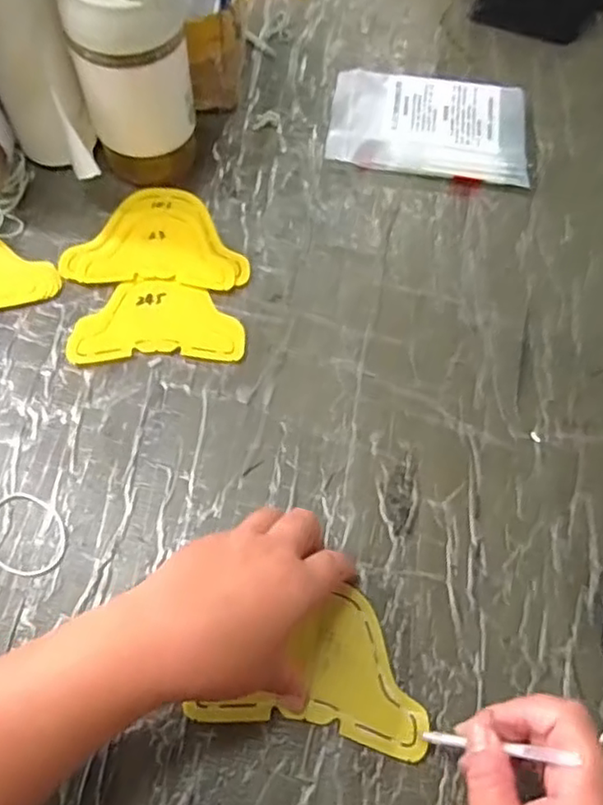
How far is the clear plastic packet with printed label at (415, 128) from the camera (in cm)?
56.4
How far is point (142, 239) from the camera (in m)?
0.513
